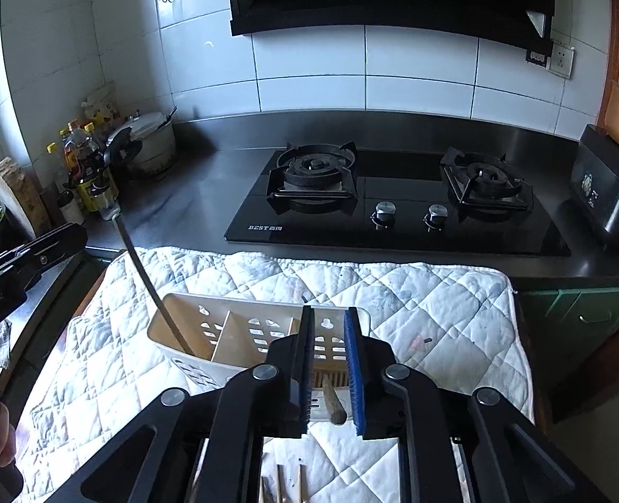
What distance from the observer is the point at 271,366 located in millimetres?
78

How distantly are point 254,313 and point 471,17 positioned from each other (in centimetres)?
81.9

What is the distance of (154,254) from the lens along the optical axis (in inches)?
20.98

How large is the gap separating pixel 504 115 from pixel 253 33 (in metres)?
0.796

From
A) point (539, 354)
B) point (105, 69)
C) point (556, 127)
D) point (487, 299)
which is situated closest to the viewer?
point (487, 299)

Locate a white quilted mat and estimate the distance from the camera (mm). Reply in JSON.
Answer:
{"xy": [423, 304], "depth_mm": 401}

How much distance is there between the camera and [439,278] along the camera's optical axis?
434 millimetres

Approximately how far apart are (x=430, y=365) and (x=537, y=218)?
49.2 centimetres

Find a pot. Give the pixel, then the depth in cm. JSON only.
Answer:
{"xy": [148, 145], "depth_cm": 77.5}

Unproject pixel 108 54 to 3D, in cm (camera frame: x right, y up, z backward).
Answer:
(-77.5, 72.7, -74.1)

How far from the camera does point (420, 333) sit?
367 mm

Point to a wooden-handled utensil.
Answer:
[334,403]

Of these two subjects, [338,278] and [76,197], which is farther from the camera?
[76,197]

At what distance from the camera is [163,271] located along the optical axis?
49.5 centimetres

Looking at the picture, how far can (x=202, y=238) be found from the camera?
0.597 m

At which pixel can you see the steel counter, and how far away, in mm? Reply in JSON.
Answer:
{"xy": [191, 198], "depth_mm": 728}

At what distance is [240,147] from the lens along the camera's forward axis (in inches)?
36.55

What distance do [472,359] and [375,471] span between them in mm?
186

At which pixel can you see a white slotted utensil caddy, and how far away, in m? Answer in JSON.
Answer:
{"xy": [230, 338], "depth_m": 0.266}

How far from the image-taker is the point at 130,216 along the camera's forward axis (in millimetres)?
698

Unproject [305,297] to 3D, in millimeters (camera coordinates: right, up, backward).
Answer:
(-6, -67, -433)

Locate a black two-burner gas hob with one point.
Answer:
(394, 198)

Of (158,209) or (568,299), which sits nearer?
(568,299)
